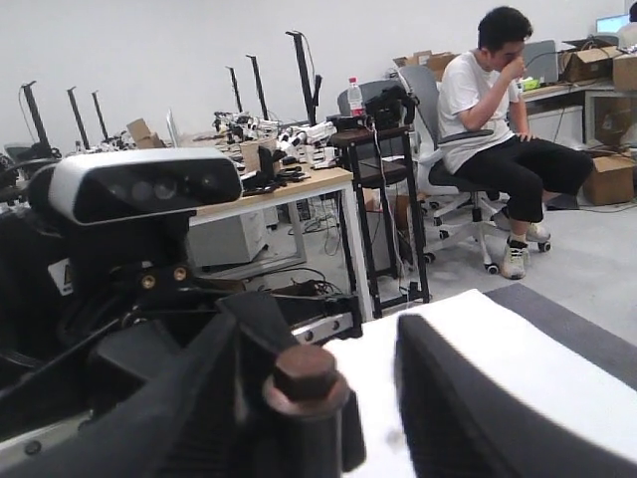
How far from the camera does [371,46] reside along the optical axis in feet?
14.54

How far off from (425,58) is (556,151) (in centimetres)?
248.3

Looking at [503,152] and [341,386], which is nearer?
[341,386]

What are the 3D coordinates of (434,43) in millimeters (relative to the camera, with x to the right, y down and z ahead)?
(1061, -1594, 4520)

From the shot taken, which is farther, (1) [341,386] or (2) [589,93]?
(2) [589,93]

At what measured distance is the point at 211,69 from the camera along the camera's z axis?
4237 millimetres

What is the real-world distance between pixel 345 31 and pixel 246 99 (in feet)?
3.53

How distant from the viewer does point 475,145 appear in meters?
2.25

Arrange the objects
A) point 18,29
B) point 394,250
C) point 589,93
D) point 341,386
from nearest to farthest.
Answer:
point 341,386
point 394,250
point 589,93
point 18,29

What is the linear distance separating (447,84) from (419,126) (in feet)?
0.75

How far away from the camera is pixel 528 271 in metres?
2.32

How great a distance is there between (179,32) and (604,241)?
11.541 feet

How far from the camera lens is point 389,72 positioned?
177.30 inches

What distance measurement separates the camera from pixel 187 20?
411.8cm

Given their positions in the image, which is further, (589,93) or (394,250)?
(589,93)

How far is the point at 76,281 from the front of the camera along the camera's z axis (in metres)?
0.20

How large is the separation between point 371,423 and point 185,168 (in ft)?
1.47

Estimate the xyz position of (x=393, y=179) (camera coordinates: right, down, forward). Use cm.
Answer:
(33.0, -16.1, 216.2)

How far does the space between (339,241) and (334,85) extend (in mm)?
1913

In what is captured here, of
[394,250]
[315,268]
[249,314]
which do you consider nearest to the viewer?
[249,314]

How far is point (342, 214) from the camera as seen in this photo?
2122 millimetres

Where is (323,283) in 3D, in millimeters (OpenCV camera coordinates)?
(21, 314, 2266)

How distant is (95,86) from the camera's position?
4099 mm
